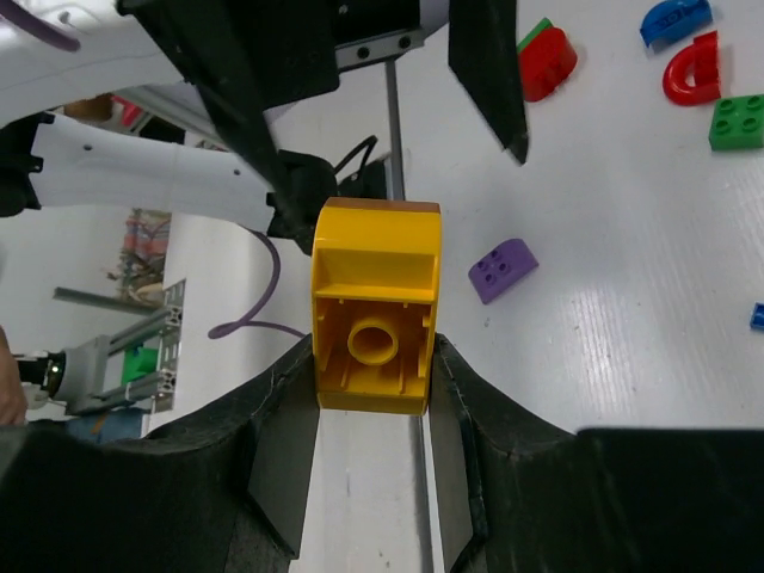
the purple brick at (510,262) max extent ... 58 millimeters
